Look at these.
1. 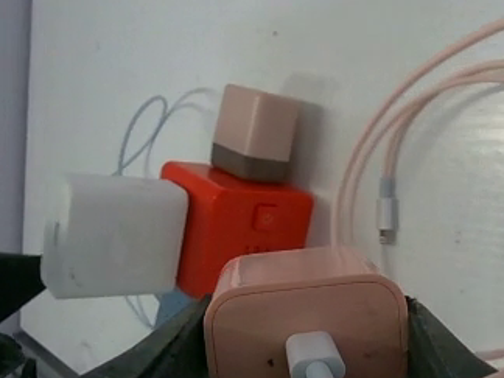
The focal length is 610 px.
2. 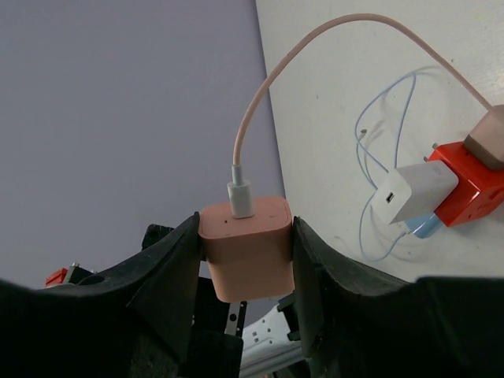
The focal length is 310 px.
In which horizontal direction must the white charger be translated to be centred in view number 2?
Left.
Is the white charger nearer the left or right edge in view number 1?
Left.
